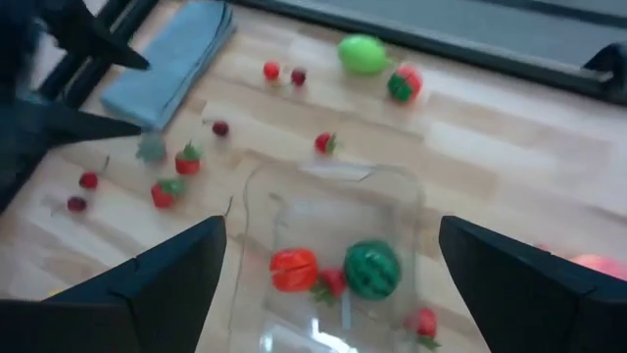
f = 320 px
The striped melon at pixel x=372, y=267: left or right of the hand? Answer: Right.
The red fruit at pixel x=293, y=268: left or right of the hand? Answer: Left.
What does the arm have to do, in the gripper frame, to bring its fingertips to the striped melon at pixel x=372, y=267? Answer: 50 millimeters right, 142 millimeters down and 170 millimeters forward.
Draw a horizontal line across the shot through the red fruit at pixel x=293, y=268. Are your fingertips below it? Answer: No.
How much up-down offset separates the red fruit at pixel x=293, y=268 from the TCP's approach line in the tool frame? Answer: 153 millimeters down.
